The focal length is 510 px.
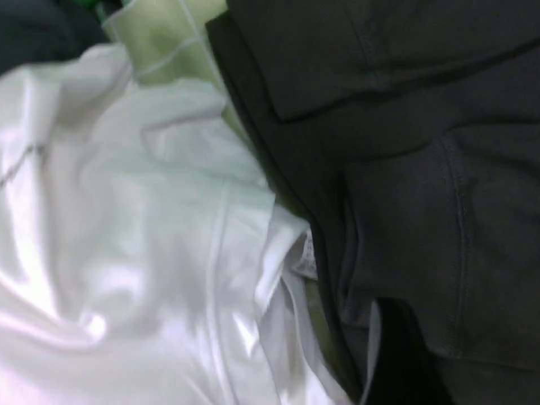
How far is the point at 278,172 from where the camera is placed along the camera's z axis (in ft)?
0.829

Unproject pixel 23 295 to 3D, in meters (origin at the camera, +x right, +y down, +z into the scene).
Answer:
(-0.083, 0.031, 0.174)

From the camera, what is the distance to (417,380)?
0.280 feet

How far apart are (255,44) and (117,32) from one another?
0.279 feet

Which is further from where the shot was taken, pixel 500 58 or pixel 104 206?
pixel 500 58

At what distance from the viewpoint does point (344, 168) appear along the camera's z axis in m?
0.250

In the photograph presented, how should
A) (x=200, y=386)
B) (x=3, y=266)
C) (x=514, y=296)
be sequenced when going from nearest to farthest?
(x=3, y=266), (x=200, y=386), (x=514, y=296)

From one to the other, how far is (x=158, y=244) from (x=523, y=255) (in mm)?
159

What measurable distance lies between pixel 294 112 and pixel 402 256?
0.291 ft

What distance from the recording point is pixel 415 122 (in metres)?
0.242

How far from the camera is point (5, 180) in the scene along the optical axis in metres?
0.181

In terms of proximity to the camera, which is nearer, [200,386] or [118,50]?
[200,386]

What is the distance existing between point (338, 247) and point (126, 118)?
11.4 cm

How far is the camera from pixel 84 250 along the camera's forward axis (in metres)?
0.181

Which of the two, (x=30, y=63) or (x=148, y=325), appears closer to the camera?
(x=148, y=325)

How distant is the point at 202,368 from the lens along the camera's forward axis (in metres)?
0.197

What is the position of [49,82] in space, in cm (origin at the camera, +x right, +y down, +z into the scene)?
(-8.5, -4.6, 19.9)

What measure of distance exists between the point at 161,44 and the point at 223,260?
0.482 ft

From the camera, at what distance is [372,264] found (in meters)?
0.243

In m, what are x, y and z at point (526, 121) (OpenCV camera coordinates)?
(0.115, -0.037, 0.227)

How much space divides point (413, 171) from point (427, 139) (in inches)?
0.65

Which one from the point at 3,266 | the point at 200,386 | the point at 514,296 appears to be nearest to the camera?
the point at 3,266

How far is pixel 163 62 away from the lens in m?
0.283
